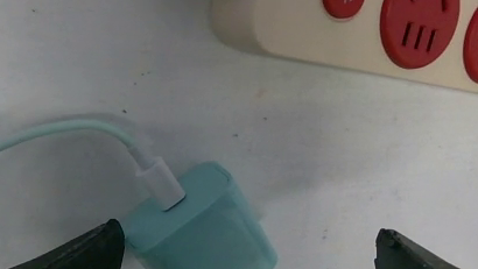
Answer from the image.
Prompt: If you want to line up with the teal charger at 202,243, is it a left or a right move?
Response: left

